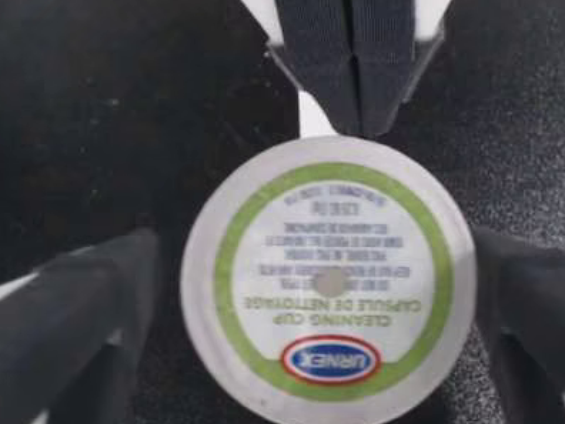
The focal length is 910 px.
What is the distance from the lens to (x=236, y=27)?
0.200 meters

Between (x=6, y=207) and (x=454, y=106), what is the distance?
0.325 feet

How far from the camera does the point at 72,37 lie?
20.3 centimetres

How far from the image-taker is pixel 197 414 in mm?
191

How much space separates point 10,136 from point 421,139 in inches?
3.52

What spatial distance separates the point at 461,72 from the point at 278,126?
41mm

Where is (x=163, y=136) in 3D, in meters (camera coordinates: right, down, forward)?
(-0.026, -0.016, 0.198)

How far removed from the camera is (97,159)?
199 millimetres

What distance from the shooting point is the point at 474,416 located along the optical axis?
0.610ft

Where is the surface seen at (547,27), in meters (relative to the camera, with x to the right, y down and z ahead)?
(0.057, -0.040, 0.195)

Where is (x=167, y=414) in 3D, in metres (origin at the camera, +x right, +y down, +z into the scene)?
(-0.024, 0.042, 0.192)

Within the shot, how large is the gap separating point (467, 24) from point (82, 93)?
0.085 metres

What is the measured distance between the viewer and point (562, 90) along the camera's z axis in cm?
19.3

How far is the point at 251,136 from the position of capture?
19.7cm

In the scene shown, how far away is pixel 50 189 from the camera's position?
0.199m

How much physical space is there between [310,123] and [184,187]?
30 millimetres

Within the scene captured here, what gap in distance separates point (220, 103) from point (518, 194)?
67 millimetres

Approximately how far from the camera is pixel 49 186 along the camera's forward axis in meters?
0.199
